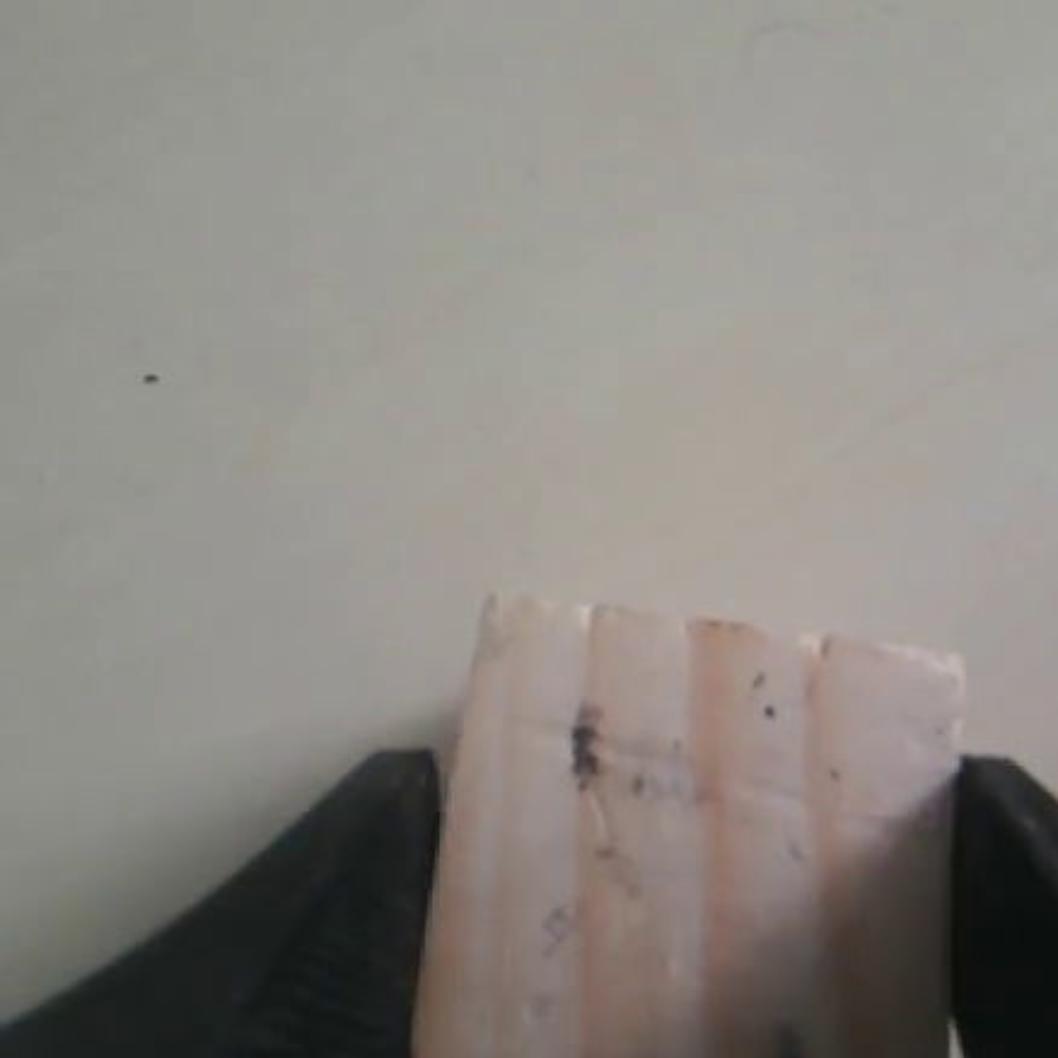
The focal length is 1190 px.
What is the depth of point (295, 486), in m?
0.171
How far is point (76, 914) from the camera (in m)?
0.157
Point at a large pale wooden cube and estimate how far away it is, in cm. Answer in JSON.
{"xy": [687, 931], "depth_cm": 11.0}
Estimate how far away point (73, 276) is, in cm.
17.9
